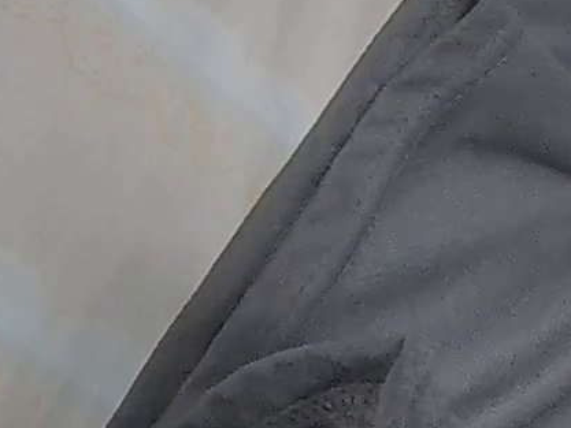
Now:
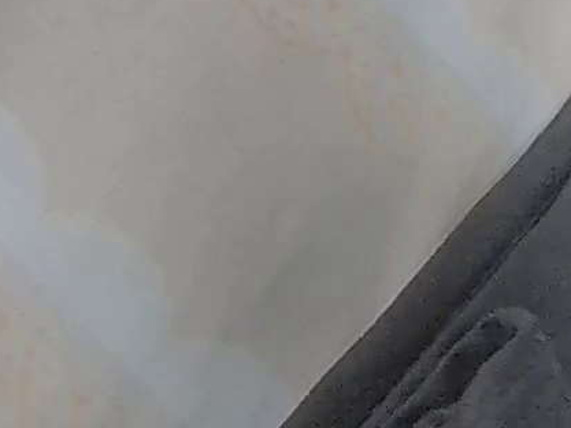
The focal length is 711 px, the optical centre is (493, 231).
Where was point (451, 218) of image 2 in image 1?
[245, 207]
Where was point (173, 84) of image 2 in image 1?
[29, 135]
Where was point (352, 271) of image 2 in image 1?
[177, 254]
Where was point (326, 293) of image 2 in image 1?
[160, 272]
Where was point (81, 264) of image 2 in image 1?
out of view
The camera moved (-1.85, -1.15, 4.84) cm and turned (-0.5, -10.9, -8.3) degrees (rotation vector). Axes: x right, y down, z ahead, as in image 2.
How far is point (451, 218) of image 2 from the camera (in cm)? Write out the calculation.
In image 1: (245, 207)
Lens distortion: too large to triangulate
Estimated depth ≈ 13.0 cm
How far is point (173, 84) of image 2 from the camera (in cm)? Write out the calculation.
In image 1: (29, 135)
Lens distortion: too large to triangulate
Estimated depth ≈ 11.2 cm
